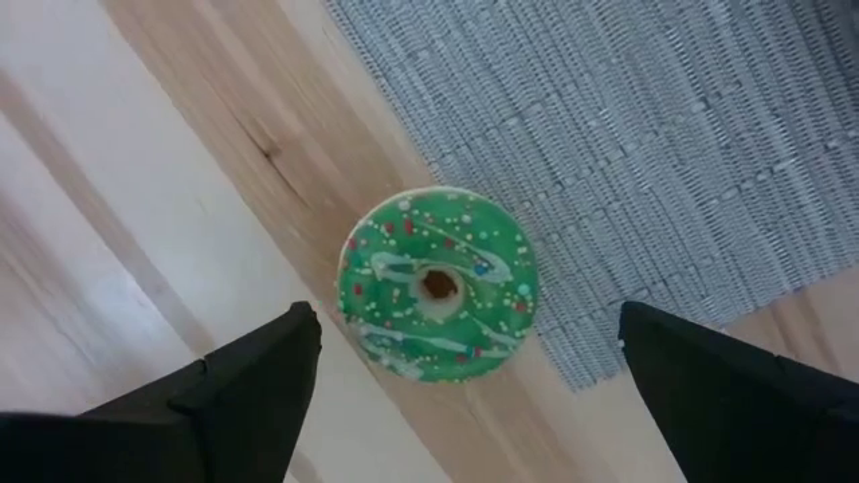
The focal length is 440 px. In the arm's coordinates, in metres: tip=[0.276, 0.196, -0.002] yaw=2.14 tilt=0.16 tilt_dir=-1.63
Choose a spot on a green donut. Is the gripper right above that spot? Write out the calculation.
Green donut: pixel (436, 286)
Spot straight below the gripper: (473, 318)
Gap right in the image ≈ -0.009 m
Gap up in the image ≈ 0.010 m
Image right, in the arm's axes = (cos(yaw), sin(yaw)) = (cos(2.14), sin(2.14)) = (-0.539, 0.842)
Image up, in the arm's axes = (-sin(yaw), cos(yaw)) = (-0.842, -0.539)
Move = gap right · image right + gap up · image up = -0.009 · (-0.539, 0.842) + 0.010 · (-0.842, -0.539) = (-0.004, -0.013) m
New position = tip + move = (0.276, 0.196) + (-0.004, -0.013) = (0.272, 0.183) m
Distance to move = √((-0.004)² + (-0.013)²) = 0.014 m
Lined up (within 0.02 m)? 0.014 < 0.02, so yes
